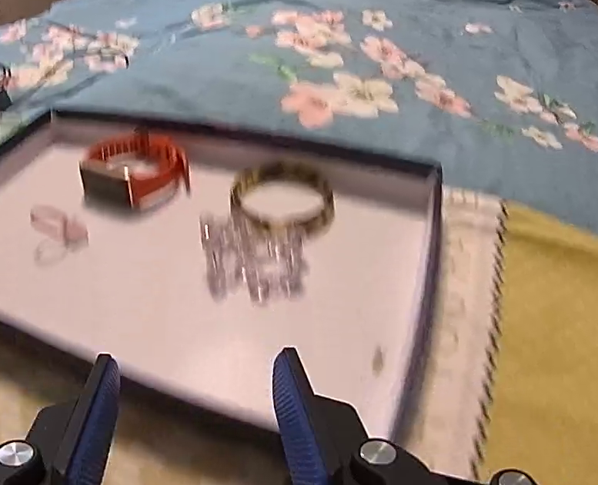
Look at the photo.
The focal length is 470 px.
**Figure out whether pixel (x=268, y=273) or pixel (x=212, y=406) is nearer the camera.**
pixel (x=212, y=406)

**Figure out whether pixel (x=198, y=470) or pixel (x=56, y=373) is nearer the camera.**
pixel (x=198, y=470)

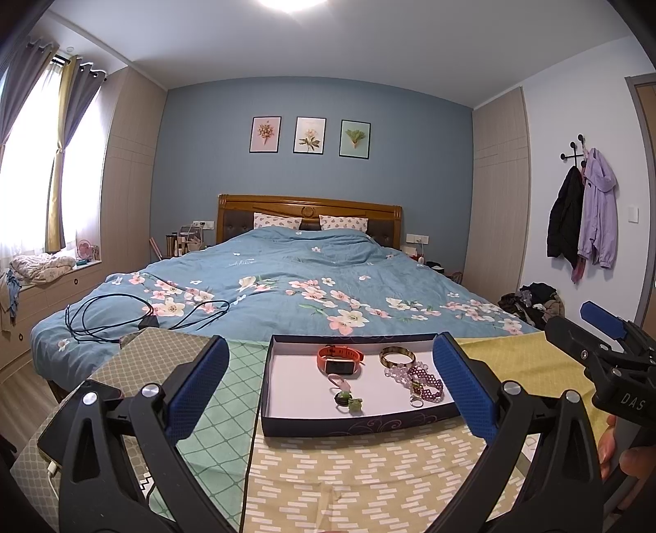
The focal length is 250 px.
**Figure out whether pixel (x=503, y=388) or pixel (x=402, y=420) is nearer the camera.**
pixel (x=503, y=388)

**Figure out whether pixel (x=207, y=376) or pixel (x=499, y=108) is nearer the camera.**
pixel (x=207, y=376)

